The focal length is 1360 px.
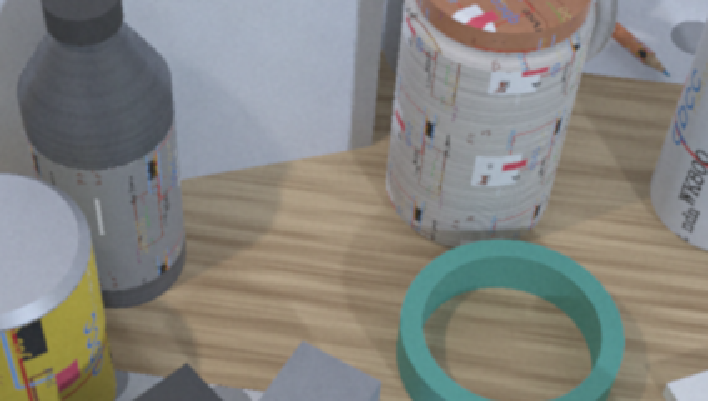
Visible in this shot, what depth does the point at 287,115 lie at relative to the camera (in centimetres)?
64.3

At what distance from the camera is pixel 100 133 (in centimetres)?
52.0

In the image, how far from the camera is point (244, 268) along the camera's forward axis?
24.64 inches

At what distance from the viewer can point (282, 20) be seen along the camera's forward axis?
23.45 inches

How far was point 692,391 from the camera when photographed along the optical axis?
58.6 cm

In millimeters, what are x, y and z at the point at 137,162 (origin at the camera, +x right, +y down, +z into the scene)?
(-86, -15, 539)

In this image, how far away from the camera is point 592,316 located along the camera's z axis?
59.7 centimetres

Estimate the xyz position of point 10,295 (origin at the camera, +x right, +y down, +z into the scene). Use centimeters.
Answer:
(-12.2, 3.4, 47.7)

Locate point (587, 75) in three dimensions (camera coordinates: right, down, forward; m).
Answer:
(0.119, -0.064, 0.714)

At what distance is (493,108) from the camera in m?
0.560

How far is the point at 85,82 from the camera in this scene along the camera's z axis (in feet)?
1.680

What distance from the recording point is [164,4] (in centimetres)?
57.0

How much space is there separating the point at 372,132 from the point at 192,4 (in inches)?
5.19
